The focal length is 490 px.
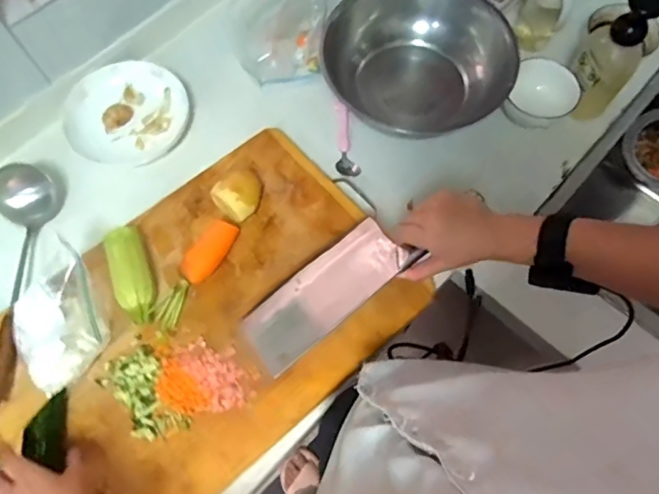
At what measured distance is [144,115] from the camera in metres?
0.818

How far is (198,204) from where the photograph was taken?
2.375 ft

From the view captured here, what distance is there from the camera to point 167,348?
2.079 ft

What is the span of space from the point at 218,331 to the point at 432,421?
344 millimetres

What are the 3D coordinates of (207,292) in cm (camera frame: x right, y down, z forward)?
(-16.7, 6.3, 67.4)

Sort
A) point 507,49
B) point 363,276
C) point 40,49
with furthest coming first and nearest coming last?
point 40,49
point 507,49
point 363,276

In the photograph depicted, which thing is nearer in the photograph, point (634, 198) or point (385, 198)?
point (385, 198)

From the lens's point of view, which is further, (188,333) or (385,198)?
(385,198)

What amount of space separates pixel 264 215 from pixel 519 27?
52.8cm

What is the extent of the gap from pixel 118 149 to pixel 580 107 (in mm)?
713

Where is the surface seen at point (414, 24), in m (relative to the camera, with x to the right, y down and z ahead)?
(0.136, -0.356, 0.787)

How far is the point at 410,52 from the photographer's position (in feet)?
2.740

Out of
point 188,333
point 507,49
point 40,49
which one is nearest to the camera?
point 188,333

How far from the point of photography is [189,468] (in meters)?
0.586

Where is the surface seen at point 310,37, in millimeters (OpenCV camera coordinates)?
(-30, -340, 798)

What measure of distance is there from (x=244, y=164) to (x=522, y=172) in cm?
43.5

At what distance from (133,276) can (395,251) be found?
0.339 meters

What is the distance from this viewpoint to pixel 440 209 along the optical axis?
1.740ft

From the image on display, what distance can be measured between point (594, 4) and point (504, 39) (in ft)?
0.659

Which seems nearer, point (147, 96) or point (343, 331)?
point (343, 331)

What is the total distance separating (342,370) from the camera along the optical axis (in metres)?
0.632

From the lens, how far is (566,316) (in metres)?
0.643

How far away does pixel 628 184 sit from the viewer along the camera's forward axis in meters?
0.967
